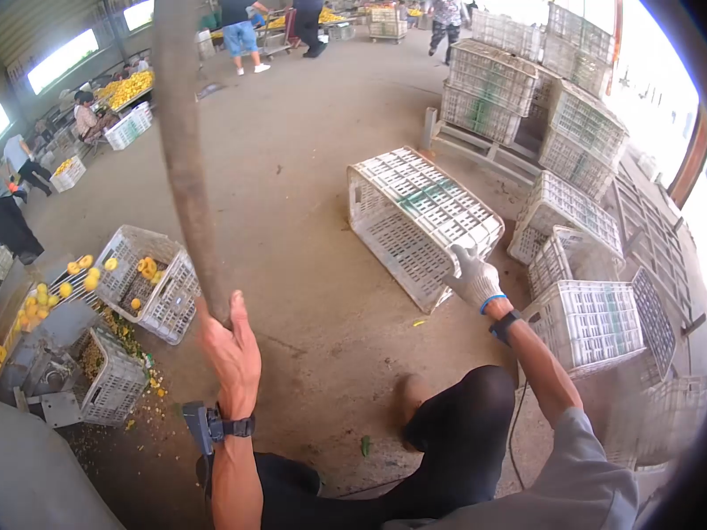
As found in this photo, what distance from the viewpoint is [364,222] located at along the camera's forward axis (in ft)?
3.854

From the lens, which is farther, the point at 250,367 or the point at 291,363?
the point at 291,363

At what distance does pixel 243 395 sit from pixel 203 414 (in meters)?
0.058

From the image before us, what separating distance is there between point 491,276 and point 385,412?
557 mm

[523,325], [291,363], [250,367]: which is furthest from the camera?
[291,363]

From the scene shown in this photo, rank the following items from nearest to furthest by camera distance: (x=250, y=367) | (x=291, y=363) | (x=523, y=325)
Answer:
1. (x=250, y=367)
2. (x=523, y=325)
3. (x=291, y=363)

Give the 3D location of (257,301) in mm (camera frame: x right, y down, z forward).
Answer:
(-380, 146, 1034)

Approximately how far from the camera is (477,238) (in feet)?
2.455

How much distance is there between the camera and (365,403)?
0.798 m

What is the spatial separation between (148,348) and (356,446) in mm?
951

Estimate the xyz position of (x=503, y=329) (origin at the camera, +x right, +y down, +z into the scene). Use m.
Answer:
(0.283, 0.118, 0.443)

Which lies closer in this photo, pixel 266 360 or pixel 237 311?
pixel 237 311

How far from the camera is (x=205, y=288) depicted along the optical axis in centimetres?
22.3

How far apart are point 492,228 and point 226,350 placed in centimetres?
79.5

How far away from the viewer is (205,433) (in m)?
0.245

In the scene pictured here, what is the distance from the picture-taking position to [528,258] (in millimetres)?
1126

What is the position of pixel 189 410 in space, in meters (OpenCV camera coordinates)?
(-0.191, 0.177, 0.247)

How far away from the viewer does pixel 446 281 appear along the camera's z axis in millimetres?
581

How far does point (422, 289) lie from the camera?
3.382 feet

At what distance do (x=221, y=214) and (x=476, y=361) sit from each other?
136.8 centimetres

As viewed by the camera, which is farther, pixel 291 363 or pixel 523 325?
pixel 291 363

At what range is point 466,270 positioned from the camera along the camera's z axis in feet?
1.736

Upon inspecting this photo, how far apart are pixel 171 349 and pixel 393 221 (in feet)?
3.694
